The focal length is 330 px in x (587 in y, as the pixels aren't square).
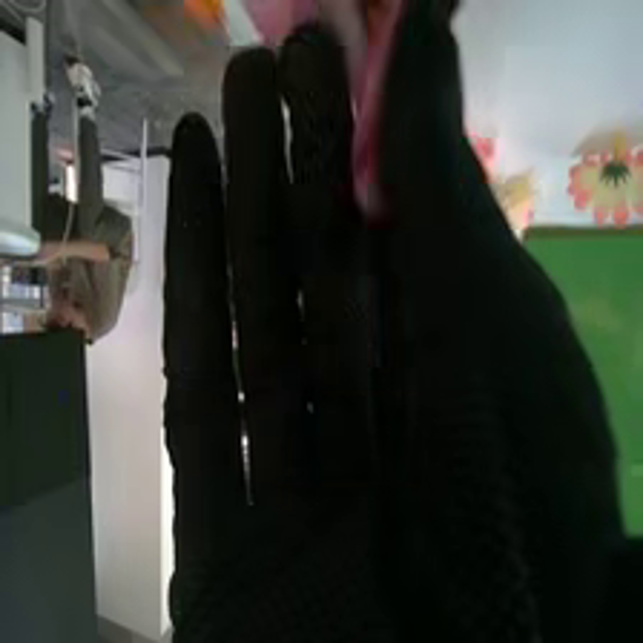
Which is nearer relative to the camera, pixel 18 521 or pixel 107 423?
pixel 18 521

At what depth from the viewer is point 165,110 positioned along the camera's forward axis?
7.522 ft

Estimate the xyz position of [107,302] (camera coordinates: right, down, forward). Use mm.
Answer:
(-1440, -62, 2138)

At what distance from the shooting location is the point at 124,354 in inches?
105.76

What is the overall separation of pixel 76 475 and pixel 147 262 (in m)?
2.346

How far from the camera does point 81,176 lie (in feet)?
6.457

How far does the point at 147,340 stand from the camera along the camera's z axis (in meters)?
2.654

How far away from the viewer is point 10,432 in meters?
0.485

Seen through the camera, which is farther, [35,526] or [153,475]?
[153,475]

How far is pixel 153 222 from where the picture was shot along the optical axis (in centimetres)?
265.0

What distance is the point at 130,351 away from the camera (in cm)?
267.8

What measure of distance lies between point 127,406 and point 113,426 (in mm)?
169

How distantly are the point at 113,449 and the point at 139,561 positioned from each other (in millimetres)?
567

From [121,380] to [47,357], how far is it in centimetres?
248.9

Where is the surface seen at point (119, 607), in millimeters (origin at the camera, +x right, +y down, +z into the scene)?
(-1721, 1357, 2693)

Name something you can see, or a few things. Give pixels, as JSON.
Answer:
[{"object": "pink flower", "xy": [377, 121]}]

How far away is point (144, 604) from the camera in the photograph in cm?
265.3

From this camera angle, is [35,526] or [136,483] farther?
[136,483]
